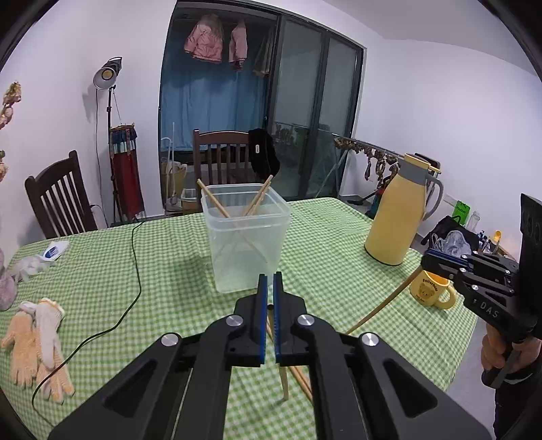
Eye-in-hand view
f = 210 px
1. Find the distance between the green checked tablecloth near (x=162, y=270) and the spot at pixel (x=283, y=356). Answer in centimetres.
43.4 centimetres.
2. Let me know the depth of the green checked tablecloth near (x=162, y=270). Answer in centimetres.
42.4 centimetres.
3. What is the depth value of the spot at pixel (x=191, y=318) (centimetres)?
33.7 centimetres.
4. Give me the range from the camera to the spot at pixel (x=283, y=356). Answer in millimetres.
70 millimetres.
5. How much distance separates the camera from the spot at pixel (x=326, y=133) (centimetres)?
241.0 centimetres.
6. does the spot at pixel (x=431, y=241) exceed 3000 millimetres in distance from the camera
Nope.
